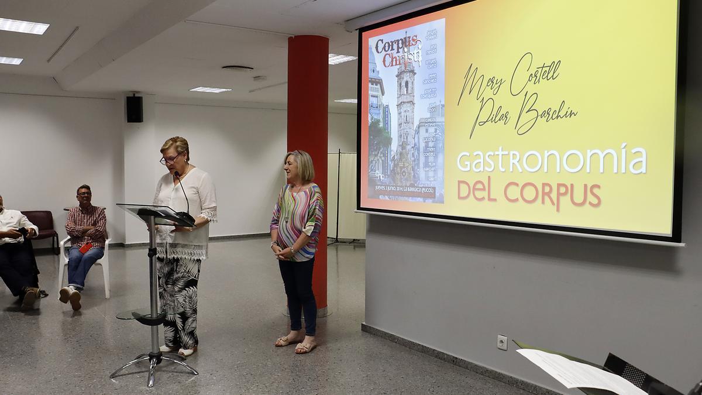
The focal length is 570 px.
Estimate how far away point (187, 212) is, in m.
3.889
